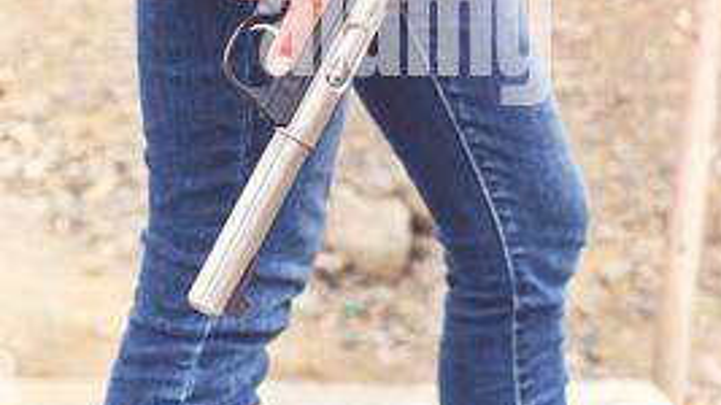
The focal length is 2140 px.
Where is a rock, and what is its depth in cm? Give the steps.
Position in the image: (368, 233)
Opposite edges: (333, 190), (401, 271)
Size in pixels = √((401 - 333)² + (271 - 190)²) = 106 px
Physical size ≈ 15.9 cm
Distance = focal length · physical size / size in pixels = 2140 · 15.9 / 106 = 321.0 cm
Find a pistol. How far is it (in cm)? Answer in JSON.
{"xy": [298, 87], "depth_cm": 138.5}
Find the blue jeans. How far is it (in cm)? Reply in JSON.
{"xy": [444, 157], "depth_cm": 154.6}
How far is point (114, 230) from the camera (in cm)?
329.6
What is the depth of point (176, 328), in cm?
142.2
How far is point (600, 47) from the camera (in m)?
3.739
